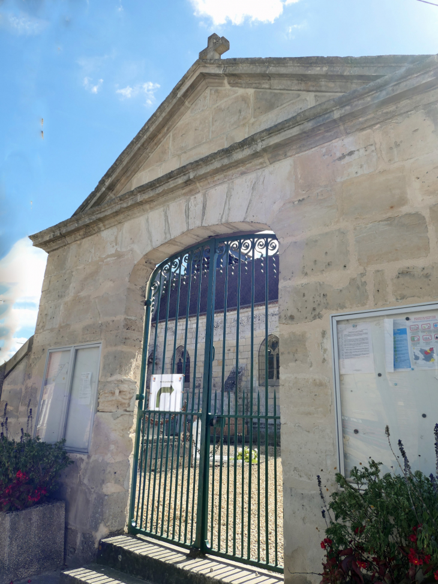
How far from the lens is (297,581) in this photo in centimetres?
231

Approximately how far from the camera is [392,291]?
2.35 m

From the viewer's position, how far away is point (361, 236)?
257 centimetres

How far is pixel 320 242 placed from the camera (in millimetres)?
2742

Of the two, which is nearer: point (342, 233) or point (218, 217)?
point (342, 233)

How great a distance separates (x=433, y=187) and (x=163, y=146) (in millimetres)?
3008

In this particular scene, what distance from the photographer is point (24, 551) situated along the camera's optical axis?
3.38 m

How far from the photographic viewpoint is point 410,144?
2.54 metres

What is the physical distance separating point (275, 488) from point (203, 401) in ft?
3.07

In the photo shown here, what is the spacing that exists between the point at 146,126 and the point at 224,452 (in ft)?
17.8

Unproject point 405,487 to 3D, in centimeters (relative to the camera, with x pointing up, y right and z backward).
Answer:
(-88, 84, -184)

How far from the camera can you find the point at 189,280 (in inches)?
156

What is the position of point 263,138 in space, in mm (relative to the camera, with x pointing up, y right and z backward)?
(1199, 346, -3193)

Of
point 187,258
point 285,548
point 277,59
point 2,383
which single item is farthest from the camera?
point 2,383

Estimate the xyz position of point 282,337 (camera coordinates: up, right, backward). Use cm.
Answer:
(-30, 43, -273)

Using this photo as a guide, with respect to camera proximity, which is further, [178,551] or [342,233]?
[178,551]

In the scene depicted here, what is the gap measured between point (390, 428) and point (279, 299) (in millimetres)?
1056

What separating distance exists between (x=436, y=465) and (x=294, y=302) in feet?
4.02

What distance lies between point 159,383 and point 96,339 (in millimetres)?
843

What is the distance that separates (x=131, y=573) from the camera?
3168 millimetres

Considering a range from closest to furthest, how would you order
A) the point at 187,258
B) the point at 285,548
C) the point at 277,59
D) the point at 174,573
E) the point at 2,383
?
the point at 285,548 < the point at 174,573 < the point at 277,59 < the point at 187,258 < the point at 2,383

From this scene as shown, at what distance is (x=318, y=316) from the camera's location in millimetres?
2598

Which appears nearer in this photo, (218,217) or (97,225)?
(218,217)
